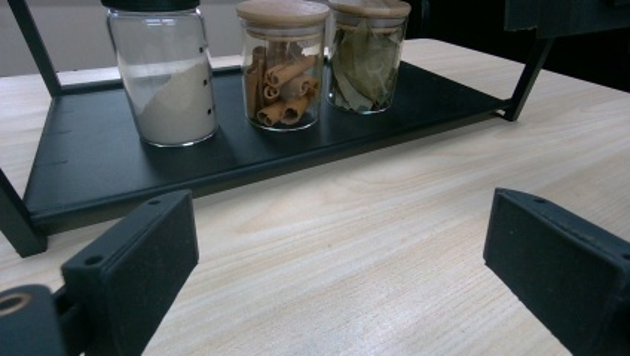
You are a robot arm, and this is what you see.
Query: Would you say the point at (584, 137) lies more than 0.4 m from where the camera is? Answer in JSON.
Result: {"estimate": false}
